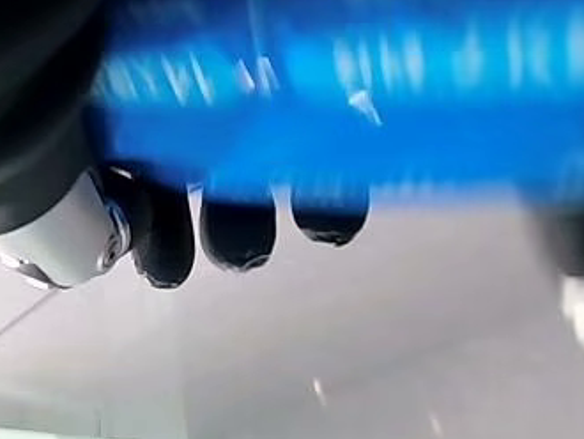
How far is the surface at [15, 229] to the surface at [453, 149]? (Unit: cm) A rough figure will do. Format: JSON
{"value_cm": 7}

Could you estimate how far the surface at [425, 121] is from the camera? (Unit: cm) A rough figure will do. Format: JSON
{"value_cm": 10}

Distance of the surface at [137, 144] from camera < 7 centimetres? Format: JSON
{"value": false}

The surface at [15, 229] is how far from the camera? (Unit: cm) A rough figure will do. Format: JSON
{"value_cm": 8}

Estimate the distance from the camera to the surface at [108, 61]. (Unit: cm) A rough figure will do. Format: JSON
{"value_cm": 9}

